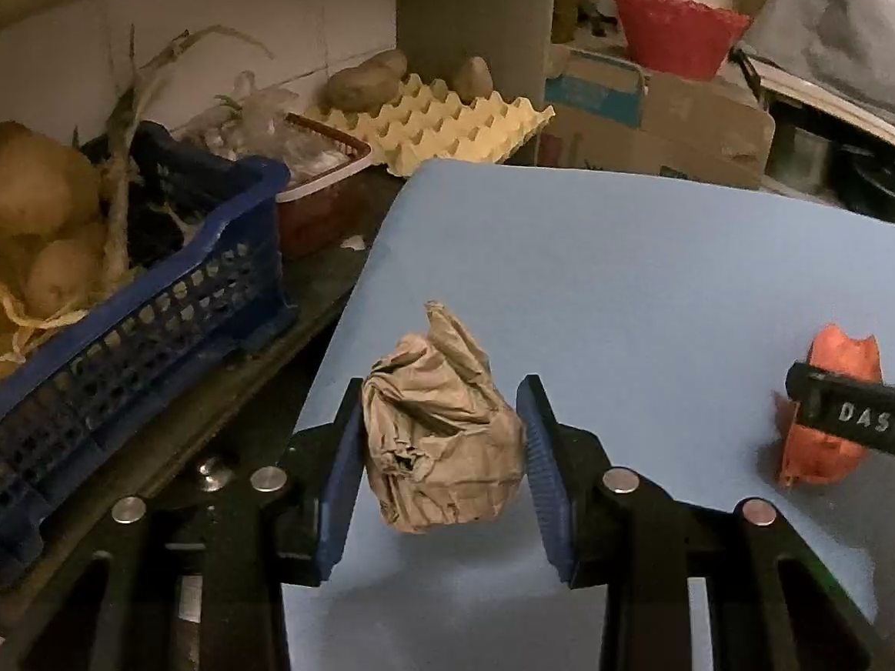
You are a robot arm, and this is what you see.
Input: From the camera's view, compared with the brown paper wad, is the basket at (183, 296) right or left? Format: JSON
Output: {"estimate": "left"}
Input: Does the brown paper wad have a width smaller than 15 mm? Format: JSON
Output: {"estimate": false}
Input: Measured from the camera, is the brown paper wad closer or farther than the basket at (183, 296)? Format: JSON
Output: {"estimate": "closer"}
